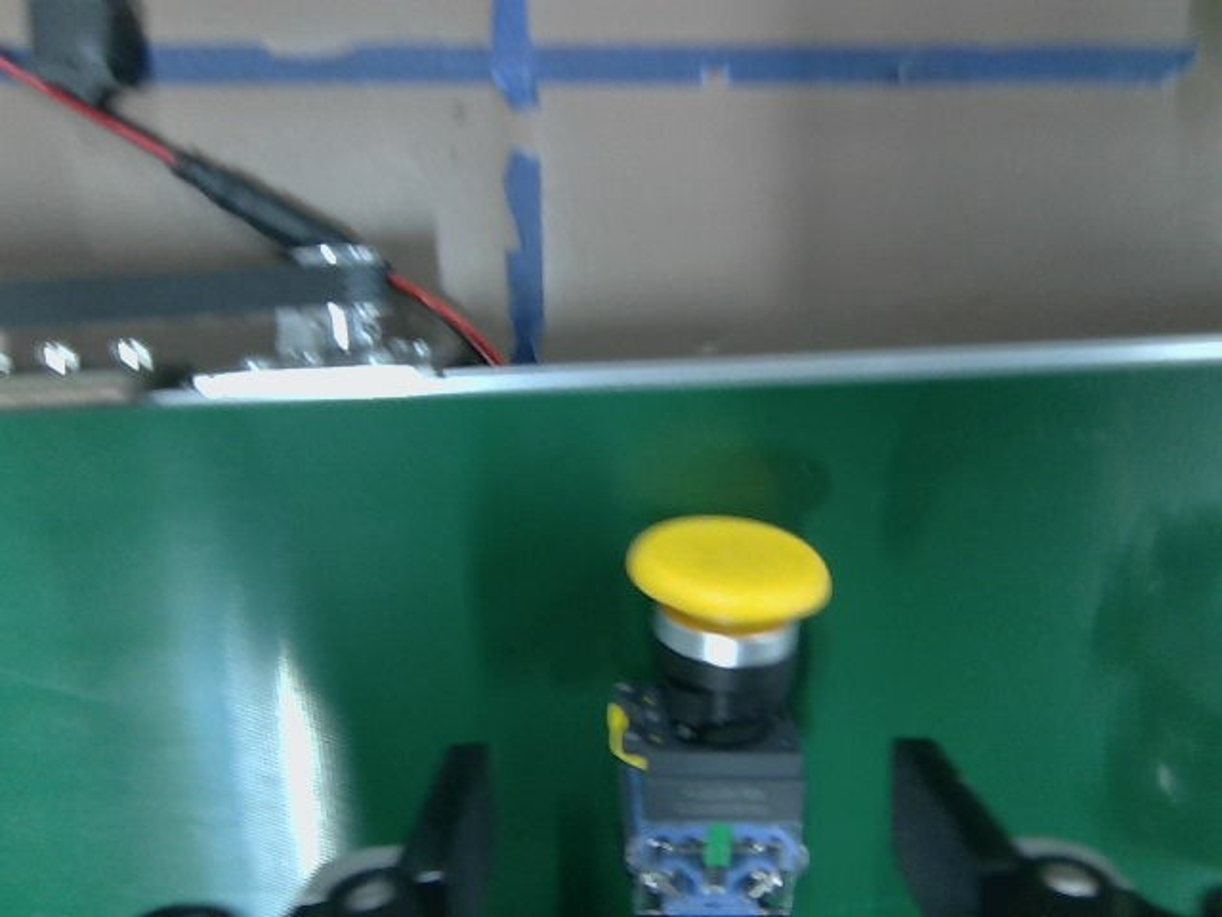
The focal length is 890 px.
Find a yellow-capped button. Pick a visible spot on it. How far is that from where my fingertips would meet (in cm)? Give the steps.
Where the fingertips would meet: at (685, 779), depth ≈ 16.0 cm
Yellow-capped button: at (732, 574), depth ≈ 18.0 cm
Ahead = object depth − fingertip depth = 18.0 − 16.0 = 2.0 cm
Right of the fingertips ≈ 1.1 cm
Down from the fingertips ≈ -3.5 cm
Total distance = √(ahead² + right² + down²) = √(2.0² + 1.1² + (-3.5)²) = 4.2 cm
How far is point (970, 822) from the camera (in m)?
0.121
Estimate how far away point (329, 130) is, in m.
0.233
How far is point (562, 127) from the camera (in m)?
0.237
